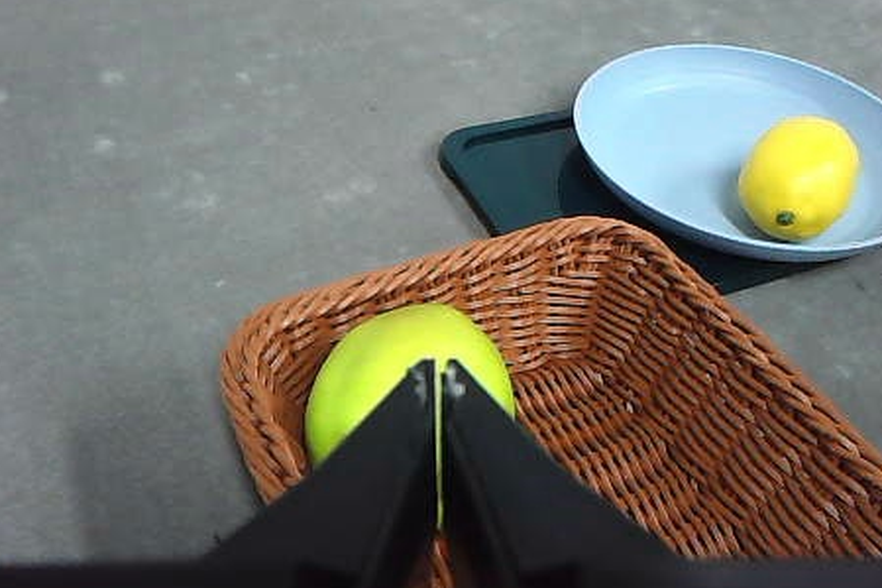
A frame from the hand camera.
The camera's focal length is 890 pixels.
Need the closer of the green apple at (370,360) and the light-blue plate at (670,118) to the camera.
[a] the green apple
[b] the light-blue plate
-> a
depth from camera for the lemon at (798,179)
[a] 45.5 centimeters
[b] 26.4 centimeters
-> a
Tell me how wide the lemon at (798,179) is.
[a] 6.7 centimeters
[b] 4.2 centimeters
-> a
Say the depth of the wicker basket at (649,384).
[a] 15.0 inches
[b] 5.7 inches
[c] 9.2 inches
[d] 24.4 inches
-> a
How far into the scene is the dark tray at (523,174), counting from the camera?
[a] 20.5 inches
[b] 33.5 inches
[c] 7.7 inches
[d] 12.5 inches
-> a
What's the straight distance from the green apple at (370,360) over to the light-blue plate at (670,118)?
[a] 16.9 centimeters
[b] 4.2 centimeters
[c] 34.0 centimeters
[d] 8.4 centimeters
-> c
